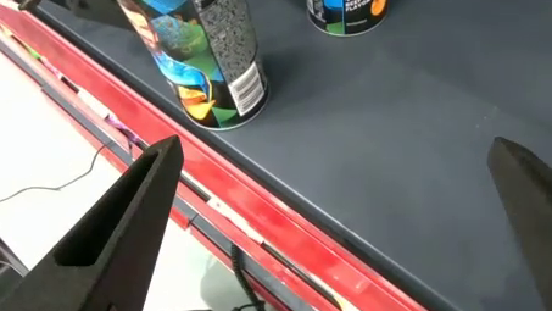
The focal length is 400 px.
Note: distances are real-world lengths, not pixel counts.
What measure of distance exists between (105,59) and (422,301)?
310 mm

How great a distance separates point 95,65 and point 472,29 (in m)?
0.31

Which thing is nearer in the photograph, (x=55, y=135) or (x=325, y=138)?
(x=325, y=138)

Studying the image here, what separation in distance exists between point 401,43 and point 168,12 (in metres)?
0.18

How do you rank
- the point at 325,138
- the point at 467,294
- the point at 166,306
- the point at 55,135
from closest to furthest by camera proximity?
the point at 467,294 < the point at 325,138 < the point at 166,306 < the point at 55,135

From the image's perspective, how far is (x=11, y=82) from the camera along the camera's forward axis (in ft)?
5.70

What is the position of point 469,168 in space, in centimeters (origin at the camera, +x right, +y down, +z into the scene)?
(12.1, 0.9, 24.1)

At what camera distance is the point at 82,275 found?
76 mm

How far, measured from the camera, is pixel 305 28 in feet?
1.08

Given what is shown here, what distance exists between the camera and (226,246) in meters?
1.12

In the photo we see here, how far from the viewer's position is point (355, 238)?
0.760ft

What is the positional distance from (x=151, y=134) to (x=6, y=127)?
63.76 inches

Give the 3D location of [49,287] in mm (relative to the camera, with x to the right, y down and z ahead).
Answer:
(-40, 23, 73)

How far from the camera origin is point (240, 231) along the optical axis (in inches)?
27.01

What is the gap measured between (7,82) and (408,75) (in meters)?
1.90

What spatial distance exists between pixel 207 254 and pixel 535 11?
1.03 m

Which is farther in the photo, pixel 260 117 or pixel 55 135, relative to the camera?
pixel 55 135

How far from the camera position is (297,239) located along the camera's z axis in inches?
10.00

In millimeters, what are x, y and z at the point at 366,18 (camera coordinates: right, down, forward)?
(68, -102, 296)

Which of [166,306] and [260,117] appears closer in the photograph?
[260,117]

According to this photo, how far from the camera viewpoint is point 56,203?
145.7cm

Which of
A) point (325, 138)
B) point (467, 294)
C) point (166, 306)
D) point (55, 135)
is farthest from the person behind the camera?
point (55, 135)

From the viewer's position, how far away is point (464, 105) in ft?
0.87
